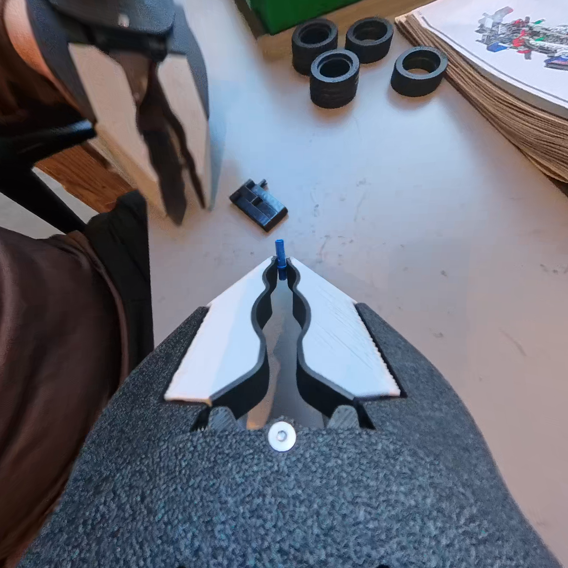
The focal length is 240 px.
1. The spot at pixel <279, 192> further away than the spot at pixel <214, 348>? Write 1 for yes and 0 for no.
1
2. The spot at pixel <385, 334> further away than the spot at pixel <215, 139>? Write 1 for yes and 0 for no.
0
3. The spot at pixel <32, 394> further away than the spot at pixel <121, 92>? Write 1 for yes and 0 for no.
1
4. Say the depth of the spot at pixel <489, 311>. (in inches) Number only.
5.9
